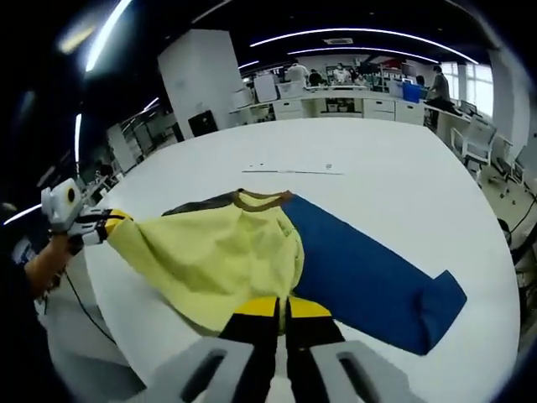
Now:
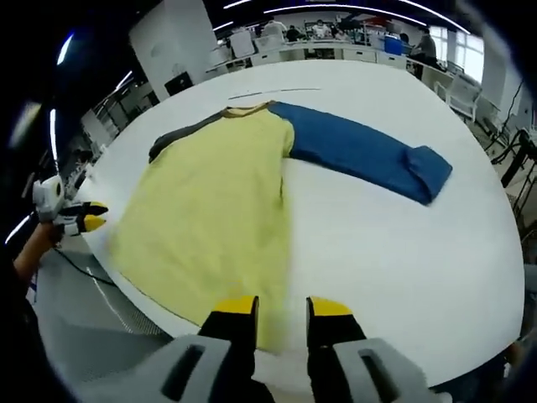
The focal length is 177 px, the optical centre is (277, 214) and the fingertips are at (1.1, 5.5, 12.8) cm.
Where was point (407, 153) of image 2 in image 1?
[423, 292]
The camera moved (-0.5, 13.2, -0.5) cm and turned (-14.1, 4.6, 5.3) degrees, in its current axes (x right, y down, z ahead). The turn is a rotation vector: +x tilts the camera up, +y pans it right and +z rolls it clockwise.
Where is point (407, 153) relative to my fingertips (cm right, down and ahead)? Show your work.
Same point in image 1: (423, 292)
Lens distortion: too large to triangulate
Estimated depth ~ 19.8 cm
Right of the camera ~ 19.0 cm
Down from the camera ~ -9.0 cm
Offset = (right, down, depth) - fingertips = (19.0, -9.0, 19.8) - (1.1, 5.5, 12.8) = (17.9, -14.5, 7.0) cm
Would the fingertips close on that exact spot? no
